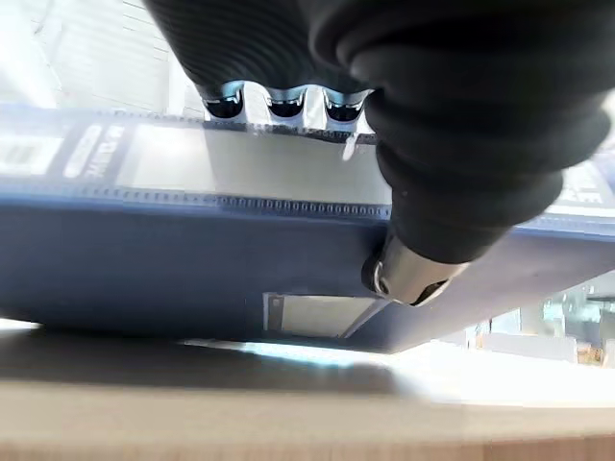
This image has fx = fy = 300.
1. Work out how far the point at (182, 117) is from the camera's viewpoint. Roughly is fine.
about 101 millimetres
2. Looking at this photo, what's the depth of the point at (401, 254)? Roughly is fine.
about 80 millimetres
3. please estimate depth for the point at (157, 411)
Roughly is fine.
about 72 millimetres
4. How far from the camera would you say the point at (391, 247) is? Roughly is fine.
about 82 millimetres
